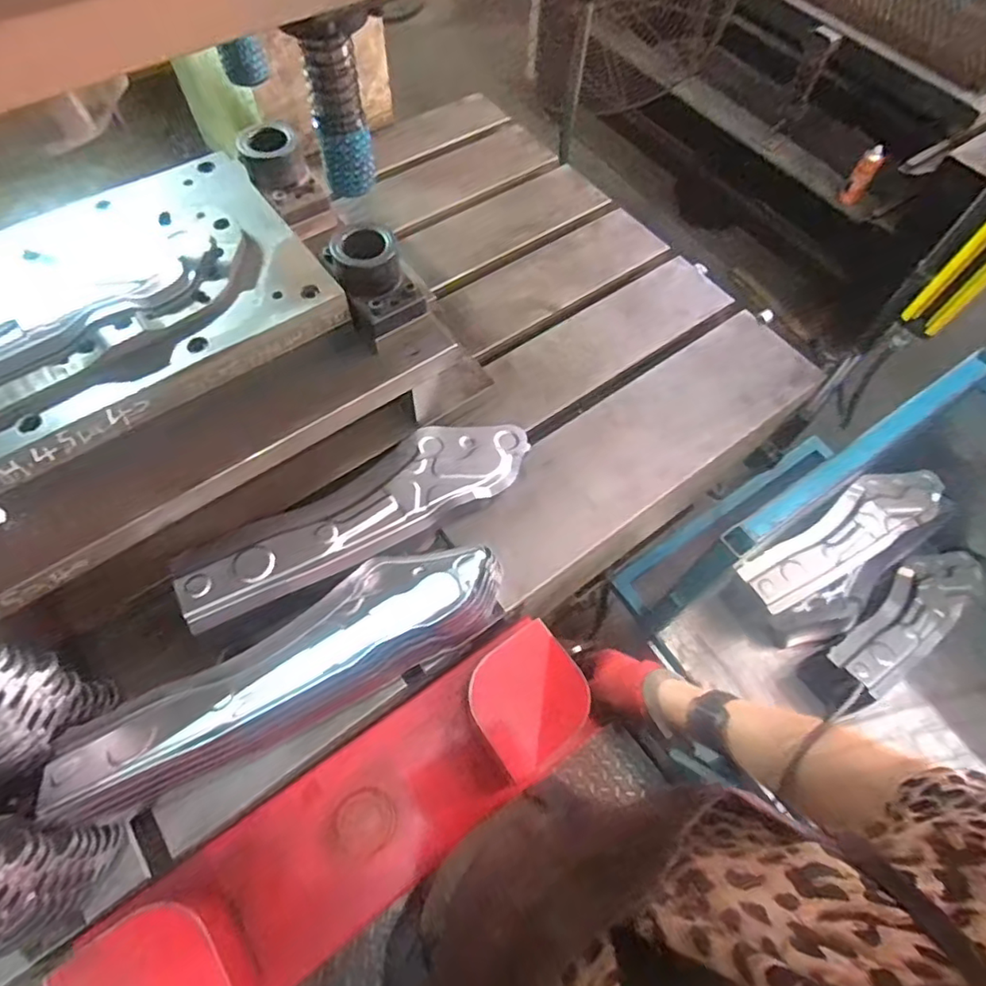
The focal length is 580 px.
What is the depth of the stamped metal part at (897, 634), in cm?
109.0
